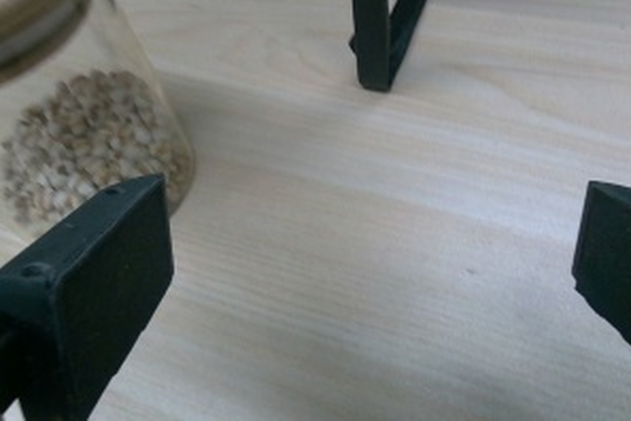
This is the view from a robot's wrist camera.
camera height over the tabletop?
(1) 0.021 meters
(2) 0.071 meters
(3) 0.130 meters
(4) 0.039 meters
3
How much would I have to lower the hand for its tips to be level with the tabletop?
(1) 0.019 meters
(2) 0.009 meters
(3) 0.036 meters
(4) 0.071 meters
3
